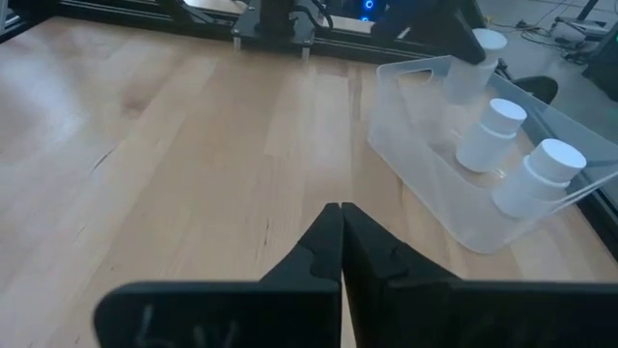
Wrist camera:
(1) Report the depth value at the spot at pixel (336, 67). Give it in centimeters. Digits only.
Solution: 49.3
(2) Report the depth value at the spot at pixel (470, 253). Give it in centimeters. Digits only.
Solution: 27.2
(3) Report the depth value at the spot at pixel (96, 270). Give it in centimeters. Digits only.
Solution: 22.1
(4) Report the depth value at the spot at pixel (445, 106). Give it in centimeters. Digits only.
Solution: 40.7
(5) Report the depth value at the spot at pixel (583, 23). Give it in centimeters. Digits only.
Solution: 335.6
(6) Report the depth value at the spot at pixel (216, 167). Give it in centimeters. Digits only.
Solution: 30.7
